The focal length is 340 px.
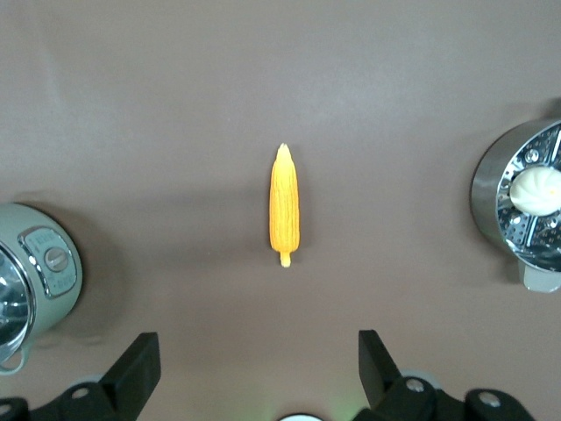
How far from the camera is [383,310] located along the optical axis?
0.619 m

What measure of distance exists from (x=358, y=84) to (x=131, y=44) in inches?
14.85

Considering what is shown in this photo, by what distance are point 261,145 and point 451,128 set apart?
1.023 feet

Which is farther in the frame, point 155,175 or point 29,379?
point 29,379

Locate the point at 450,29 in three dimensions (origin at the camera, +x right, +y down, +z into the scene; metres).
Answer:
(0.258, -0.279, 0.514)

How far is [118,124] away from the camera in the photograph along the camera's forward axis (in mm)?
582

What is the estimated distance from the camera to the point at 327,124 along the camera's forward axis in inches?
22.20

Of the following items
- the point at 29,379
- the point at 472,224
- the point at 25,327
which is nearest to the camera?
the point at 25,327

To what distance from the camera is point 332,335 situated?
63.8 centimetres

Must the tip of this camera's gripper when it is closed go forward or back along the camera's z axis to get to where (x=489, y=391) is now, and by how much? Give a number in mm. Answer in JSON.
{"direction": "back", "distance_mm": 63}

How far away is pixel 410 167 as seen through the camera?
22.21 inches

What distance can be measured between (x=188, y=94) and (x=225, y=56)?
0.088 m

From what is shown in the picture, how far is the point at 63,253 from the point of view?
0.569 metres

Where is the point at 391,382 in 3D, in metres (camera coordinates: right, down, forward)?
(0.036, 0.057, 0.113)

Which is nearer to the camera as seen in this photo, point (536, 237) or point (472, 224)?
point (536, 237)

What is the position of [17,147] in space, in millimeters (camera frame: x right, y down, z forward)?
(-475, -115, 602)

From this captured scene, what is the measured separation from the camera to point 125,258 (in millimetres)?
634

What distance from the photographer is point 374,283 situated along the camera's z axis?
0.611 m

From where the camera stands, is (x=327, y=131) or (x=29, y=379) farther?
(x=29, y=379)

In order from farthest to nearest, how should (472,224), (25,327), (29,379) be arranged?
(29,379) > (472,224) > (25,327)

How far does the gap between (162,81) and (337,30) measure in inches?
11.59

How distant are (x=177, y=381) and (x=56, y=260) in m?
0.333

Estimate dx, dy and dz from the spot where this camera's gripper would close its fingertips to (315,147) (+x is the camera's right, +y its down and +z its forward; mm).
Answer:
(65, -168, 409)

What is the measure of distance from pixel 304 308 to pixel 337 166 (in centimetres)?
26.8

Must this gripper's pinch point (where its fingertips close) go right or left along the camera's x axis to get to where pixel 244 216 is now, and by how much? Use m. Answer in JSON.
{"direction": "left", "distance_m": 0.056}

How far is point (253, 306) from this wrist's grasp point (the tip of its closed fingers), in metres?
0.492

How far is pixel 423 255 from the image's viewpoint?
0.593 metres
